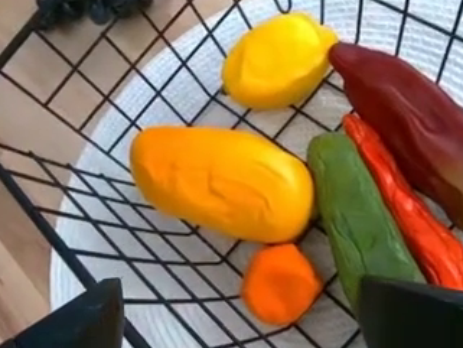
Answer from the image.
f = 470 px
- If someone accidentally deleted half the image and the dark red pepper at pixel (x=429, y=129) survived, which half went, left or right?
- Left
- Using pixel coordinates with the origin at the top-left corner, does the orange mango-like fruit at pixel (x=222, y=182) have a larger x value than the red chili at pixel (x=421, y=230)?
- No
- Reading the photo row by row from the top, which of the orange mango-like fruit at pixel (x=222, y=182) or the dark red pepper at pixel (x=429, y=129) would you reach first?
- The dark red pepper
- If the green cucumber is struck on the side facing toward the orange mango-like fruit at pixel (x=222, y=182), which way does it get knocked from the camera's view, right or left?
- Right
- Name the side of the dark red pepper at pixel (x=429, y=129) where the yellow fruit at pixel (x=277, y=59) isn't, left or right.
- Right
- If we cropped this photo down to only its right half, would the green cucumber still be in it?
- Yes
